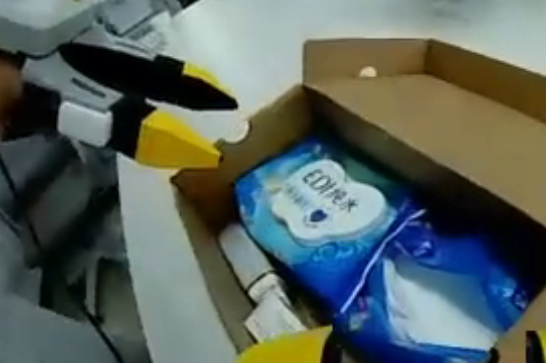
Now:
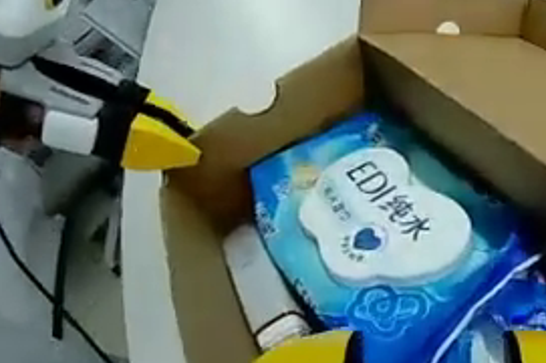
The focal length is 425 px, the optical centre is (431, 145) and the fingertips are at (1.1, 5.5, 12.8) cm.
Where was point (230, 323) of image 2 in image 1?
[230, 286]
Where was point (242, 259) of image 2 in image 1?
[233, 244]
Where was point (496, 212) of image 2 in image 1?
[400, 190]
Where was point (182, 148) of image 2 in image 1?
[196, 148]
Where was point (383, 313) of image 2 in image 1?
[331, 255]
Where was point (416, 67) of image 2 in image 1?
[346, 104]
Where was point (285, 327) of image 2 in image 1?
[266, 282]
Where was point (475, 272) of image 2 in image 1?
[388, 227]
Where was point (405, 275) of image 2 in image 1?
[344, 233]
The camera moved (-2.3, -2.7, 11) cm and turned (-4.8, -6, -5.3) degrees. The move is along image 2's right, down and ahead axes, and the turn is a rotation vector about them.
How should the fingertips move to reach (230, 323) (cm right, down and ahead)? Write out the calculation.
Match in image 1: (230, 286)
Lens distortion: too large to triangulate
Depth by eye ≈ 18.2 cm
Right of the camera ≈ -10.0 cm
Down from the camera ≈ 8.9 cm
Offset = (right, down, depth) - fingertips = (-10.0, 8.9, 18.2) - (1.1, 5.5, 12.8) = (-11.1, 3.4, 5.4) cm
Between the fingers? no
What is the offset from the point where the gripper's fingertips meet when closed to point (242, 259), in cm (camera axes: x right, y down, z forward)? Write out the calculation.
Match in image 1: (233, 244)
Lens distortion: large, but it has little effect on this depth
With the camera's turn undone = (233, 244) rotated by (4.8, 6, 5.3) degrees = (281, 188)
Parallax in y = 188 - 259 = -71 px
Pixels from centre = 188 - 145 = 43 px
Depth = (focal length · move down - pixels from centre · move ahead) / parallax = (425 · (-2.7) - 43 · 11) / (-71) = (-1147.5 - 473) / (-71) = -1620.5 / (-71) = 22.8 cm
Right of the camera ≈ -11.2 cm
Down from the camera ≈ 6.7 cm
Offset = (right, down, depth) - fingertips = (-11.2, 6.7, 22.8) - (1.1, 5.5, 12.8) = (-12.3, 1.2, 10.0) cm
Between the fingers? no
